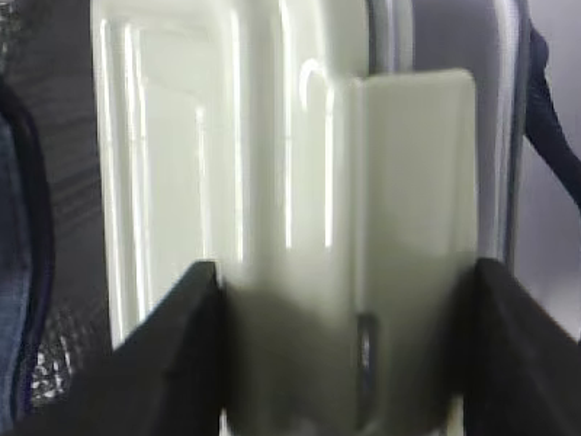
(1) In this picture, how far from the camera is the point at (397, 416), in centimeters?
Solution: The camera is 9.8 centimeters from the point at (397, 416).
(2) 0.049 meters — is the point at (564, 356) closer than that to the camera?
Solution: no
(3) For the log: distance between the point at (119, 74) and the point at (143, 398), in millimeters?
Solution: Estimated: 73 millimeters.
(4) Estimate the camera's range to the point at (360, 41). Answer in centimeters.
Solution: The depth is 8.3 centimeters.
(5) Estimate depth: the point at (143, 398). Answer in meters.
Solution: Estimated at 0.082 meters.
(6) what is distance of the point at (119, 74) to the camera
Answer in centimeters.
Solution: The camera is 13.6 centimeters from the point at (119, 74).
